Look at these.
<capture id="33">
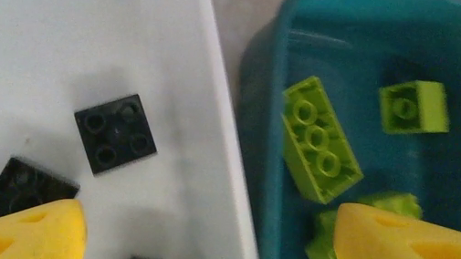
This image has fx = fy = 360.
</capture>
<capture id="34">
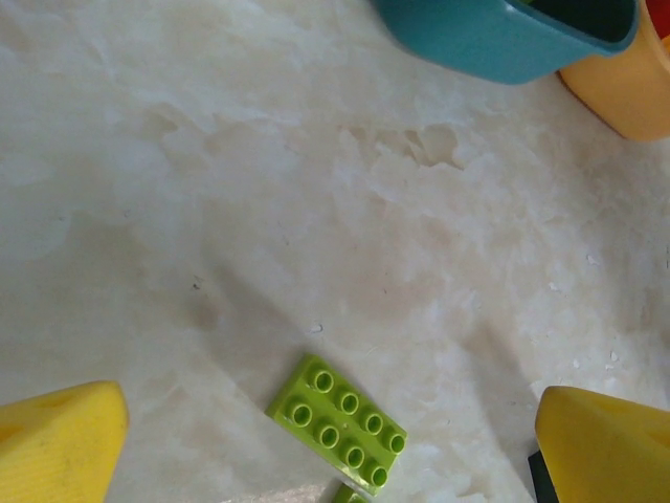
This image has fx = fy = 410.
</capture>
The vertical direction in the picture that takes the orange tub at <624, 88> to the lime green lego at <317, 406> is down.
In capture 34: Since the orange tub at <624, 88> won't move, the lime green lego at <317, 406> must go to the right in the image to meet it.
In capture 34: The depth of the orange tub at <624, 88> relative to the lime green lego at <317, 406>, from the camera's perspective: farther.
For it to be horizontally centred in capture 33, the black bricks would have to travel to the right.
